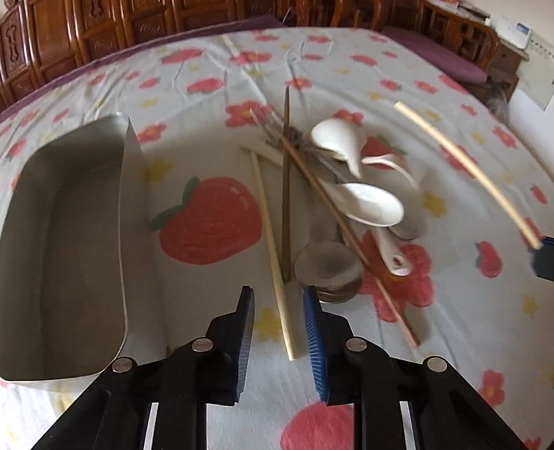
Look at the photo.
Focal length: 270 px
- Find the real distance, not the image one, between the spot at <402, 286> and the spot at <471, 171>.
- About 7.0 in.
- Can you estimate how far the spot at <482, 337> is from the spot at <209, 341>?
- About 7.4 in.
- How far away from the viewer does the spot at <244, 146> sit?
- About 9.4 in.
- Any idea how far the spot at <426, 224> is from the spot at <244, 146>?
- About 6.9 in.
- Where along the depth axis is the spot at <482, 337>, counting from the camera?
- About 5.5 in.
